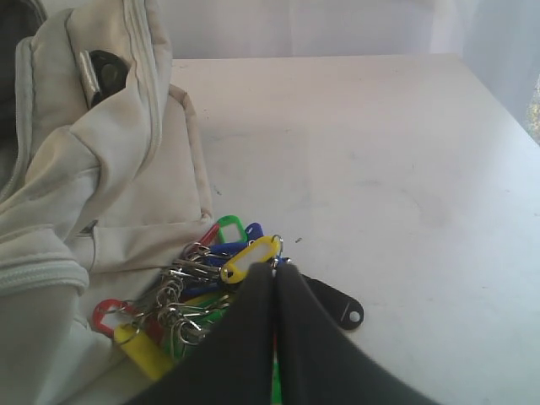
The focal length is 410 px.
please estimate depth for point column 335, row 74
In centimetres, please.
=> Close to 64.6 centimetres.
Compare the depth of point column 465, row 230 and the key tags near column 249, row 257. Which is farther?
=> Point column 465, row 230.
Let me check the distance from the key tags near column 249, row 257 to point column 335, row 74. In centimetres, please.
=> About 44.4 centimetres apart.
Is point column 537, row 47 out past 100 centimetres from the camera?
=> nope
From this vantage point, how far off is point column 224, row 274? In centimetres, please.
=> 28.2 centimetres or so.
